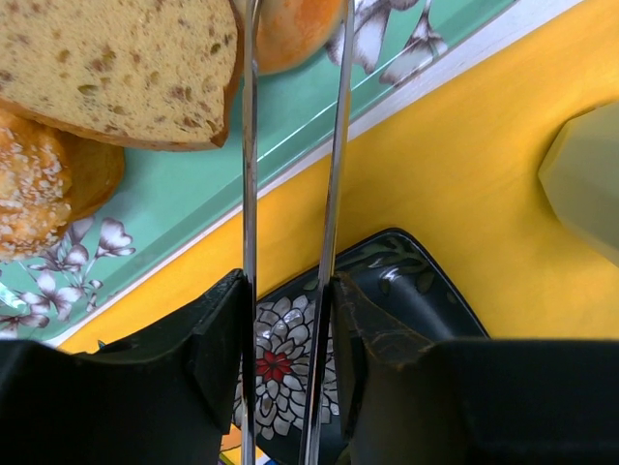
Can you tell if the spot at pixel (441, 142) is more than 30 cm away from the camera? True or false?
False
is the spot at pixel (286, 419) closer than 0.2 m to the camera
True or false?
False
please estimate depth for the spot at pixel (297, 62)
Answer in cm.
19.1 cm
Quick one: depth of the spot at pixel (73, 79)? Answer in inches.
5.7 in
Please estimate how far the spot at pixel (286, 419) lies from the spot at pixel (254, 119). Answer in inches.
9.1 in
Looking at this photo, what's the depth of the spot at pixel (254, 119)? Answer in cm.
21.3 cm
